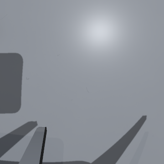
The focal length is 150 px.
[request] What depth would a depth sensor at the camera report for the surface at (53, 146)? (in centimetres) No need to be exact. Leave out the unit.
[reply] 12
[request] From the camera, how far is the surface at (14, 129)? (in centimetres) No need to be exact. Leave out the unit.
[reply] 10
[request] Check which of the surface at (12, 95) and the surface at (100, 126) is farther from the camera.
[reply] surface at (100, 126)
[request] Tell me the distance between the surface at (115, 60) and the surface at (15, 127). (in centimetres) No need to be exact. Leave out the unit.
[reply] 10
[request] From the camera, how far is the surface at (15, 127)? (in centimetres) No need to be exact. Leave out the unit.
[reply] 10
[request] distance from camera to the surface at (142, 56)? (in centimetres) No need to be exact. Leave out the unit.
[reply] 12
[request] depth from camera for the surface at (115, 60)
(in centimetres) No need to be exact. Leave out the unit.
[reply] 11
[request] How long would a straight line from the surface at (14, 129) to the surface at (142, 56) be? (in centimetres) No need to be exact. Leave out the unit.
[reply] 12
